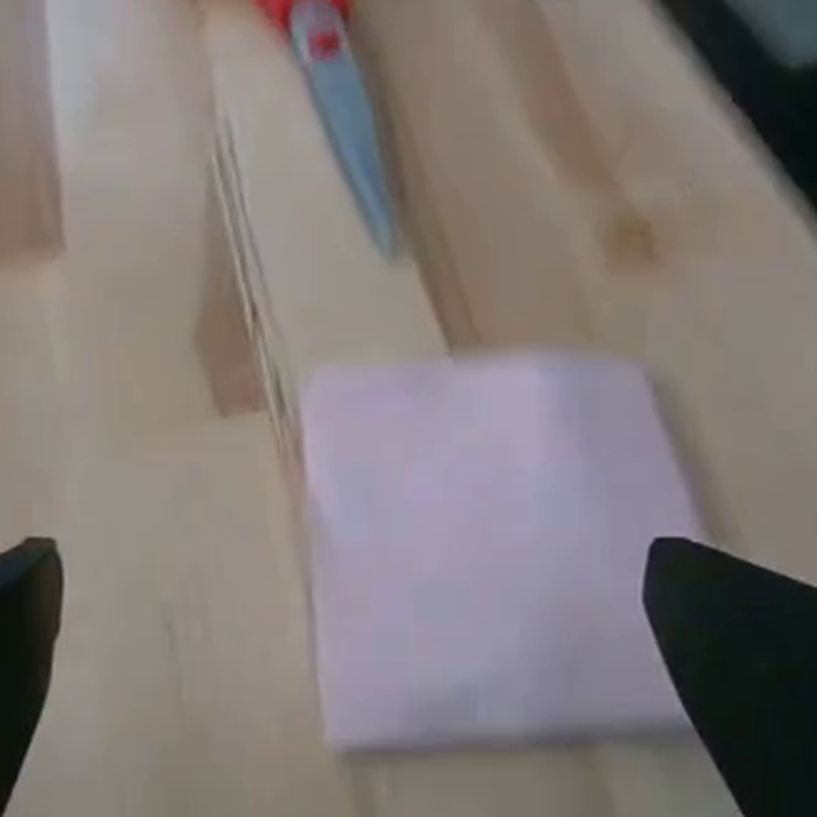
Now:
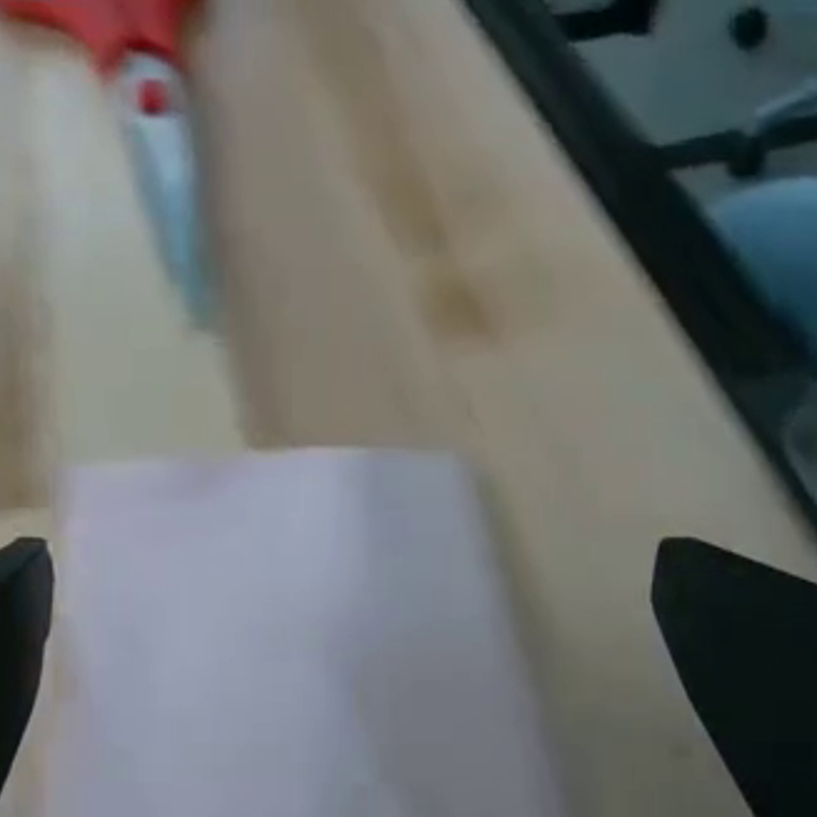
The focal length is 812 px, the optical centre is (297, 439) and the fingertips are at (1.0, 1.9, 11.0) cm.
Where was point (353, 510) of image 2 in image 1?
[554, 416]
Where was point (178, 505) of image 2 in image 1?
[399, 411]
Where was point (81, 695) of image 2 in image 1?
[332, 562]
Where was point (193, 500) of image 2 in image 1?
[411, 407]
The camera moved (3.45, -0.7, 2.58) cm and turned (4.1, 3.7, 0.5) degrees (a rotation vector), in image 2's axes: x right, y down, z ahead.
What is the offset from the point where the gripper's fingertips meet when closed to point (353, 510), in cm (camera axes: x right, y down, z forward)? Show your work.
Match in image 1: (554, 416)
Lens distortion: small
With the camera's turn undone = (554, 416) rotated by (-4.1, -3.7, -0.5) degrees = (498, 472)
Parallax in x = 498 - 353 = 145 px
Pixels from centre = 498 - 297 = 201 px
Depth = (focal length · move right - pixels from centre · move ahead) / parallax = (812 · 3.45 - 201 · 2.58) / 145 = (2801.4 - 518.58) / 145 = 2282.82 / 145 = 15.7 cm
Right of the camera = (x - centre x) · depth / focal length = (353 - 297) · 15.7 / 812 = 1.1 cm
Down from the camera = (y - centre y) · depth / focal length = (510 - 439) · 15.7 / 812 = 1.4 cm
From the fingertips = (right, down, depth) - fingertips = (1.1, 1.4, 15.7) - (1.0, 1.9, 11.0) = (0.1, -0.5, 4.7) cm
Between the fingers? no
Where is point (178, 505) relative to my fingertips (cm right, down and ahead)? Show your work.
Match in image 1: (399, 411)
Lens distortion: small
With the camera's turn undone = (399, 411) rotated by (-4.1, -3.7, -0.5) degrees = (346, 468)
Parallax in x = 346 - 178 = 168 px
Pixels from centre = 346 - 297 = 49 px
Depth = (focal length · move right - pixels from centre · move ahead) / parallax = (812 · 3.45 - 49 · 2.58) / 168 = (2801.4 - 126.42) / 168 = 2674.98 / 168 = 15.9 cm
Right of the camera = (x - centre x) · depth / focal length = (178 - 297) · 15.9 / 812 = -2.3 cm
Down from the camera = (y - centre y) · depth / focal length = (505 - 439) · 15.9 / 812 = 1.3 cm
From the fingertips = (right, down, depth) - fingertips = (-2.3, 1.3, 15.9) - (1.0, 1.9, 11.0) = (-3.3, -0.6, 4.9) cm
Between the fingers? no
